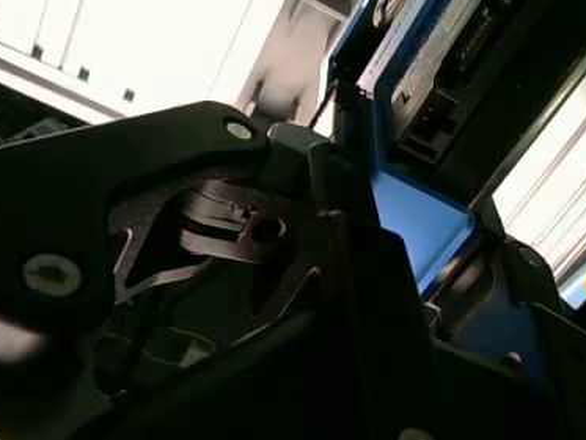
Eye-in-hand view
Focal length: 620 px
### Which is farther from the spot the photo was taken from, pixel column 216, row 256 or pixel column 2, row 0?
Pixel column 2, row 0.

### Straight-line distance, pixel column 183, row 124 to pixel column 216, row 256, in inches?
0.9 inches.

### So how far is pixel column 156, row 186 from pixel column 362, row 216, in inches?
1.4 inches.

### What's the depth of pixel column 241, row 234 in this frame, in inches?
4.4 inches.

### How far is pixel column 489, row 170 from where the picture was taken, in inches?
5.1 inches.

